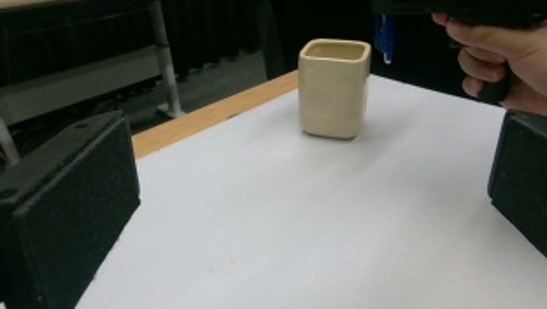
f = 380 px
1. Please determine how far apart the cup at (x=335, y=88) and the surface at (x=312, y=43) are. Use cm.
Approx. 8.1cm.
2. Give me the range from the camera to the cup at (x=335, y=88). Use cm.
Approx. 44.8cm.
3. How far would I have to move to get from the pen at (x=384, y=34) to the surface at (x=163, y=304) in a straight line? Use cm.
Approx. 28.8cm.
